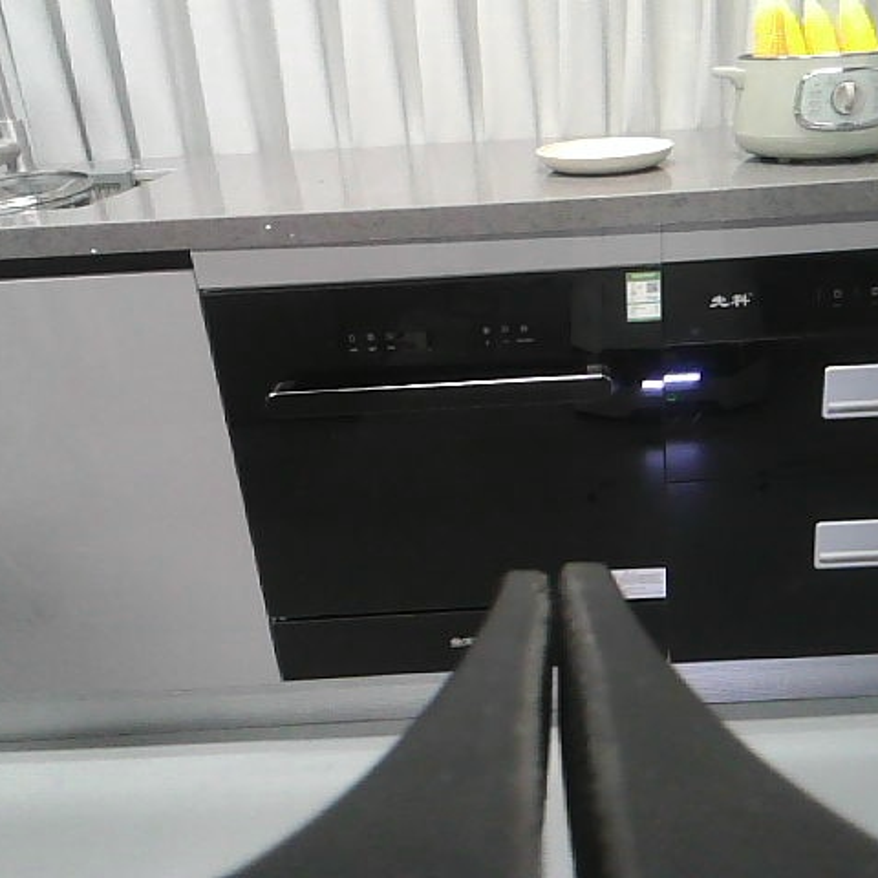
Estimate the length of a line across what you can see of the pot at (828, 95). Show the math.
Physical size ≈ 12.2 cm
Endpoints: (826, 55), (833, 155)
Apparent size = sqrt((833 - 826)^2 + (155 - 55)^2) = 100 px
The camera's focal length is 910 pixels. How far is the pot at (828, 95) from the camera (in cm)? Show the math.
Depth = focal length * physical size / apparent size = 910 * 12.2 / 100 = 111.0 cm
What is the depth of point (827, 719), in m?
1.45
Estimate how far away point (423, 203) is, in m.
1.11
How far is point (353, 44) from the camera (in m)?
1.61
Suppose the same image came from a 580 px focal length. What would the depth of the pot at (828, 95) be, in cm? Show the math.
Depth = focal length * physical size / apparent size = 580 * 12.2 / 100 = 70.8 cm
